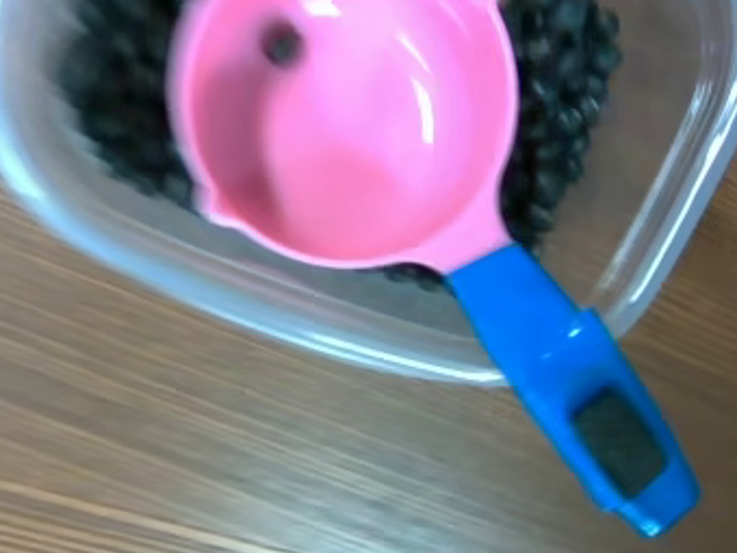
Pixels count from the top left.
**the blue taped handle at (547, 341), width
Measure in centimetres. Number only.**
2.4

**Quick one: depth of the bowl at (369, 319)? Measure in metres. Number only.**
0.164

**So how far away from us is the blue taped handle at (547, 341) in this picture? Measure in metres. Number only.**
0.155

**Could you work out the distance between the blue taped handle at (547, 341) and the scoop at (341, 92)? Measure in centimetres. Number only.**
7.9

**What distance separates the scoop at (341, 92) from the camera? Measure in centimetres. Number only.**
17.4

